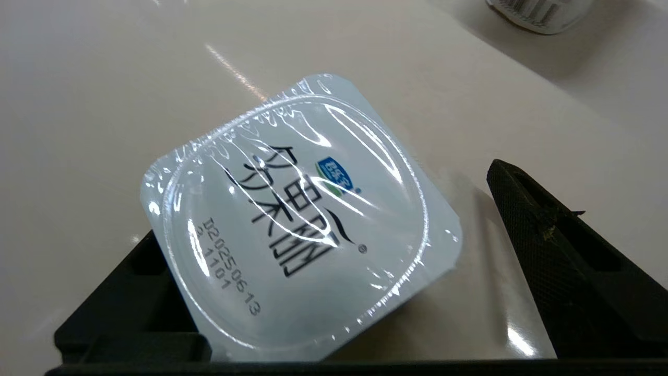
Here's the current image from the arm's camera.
Query: Distance of pixel column 616, row 117 from the lens?
Result: 15.8 cm
Query: What's the distance from my viewpoint to pixel column 567, row 188?
Result: 14.9 cm
Query: please estimate depth for pixel column 343, row 188
Result: 9.5 cm
Query: How far is pixel column 417, row 60 from where the picture was taken?
Result: 17.9 cm
Query: Along the viewing direction, how far away is pixel column 519, row 307?
Result: 13.6 cm
Query: Estimate the distance from the camera to pixel column 621, row 34.
Result: 17.2 cm
